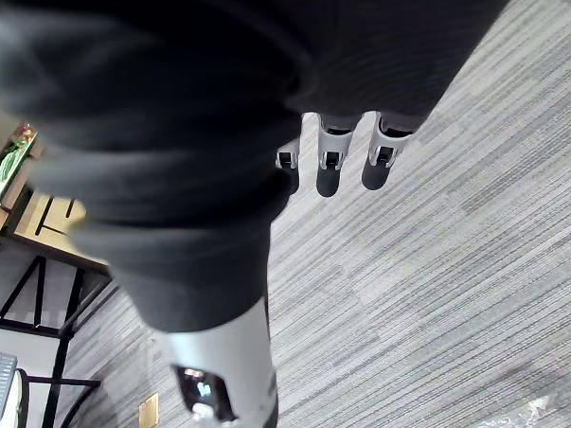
[request] Checking: how far is the surface at column 420, row 208 from the surface at column 36, row 118 (metres)? Leave out the unit.
[reply] 0.693
[request] Estimate the distance from the camera to the surface at column 314, row 313. (Unit: metres) Leave out the unit.
[reply] 0.717
[request] how far between the surface at column 433, row 291 and the surface at column 467, row 26
(Unit: metres) Leave out the unit.
[reply] 0.591
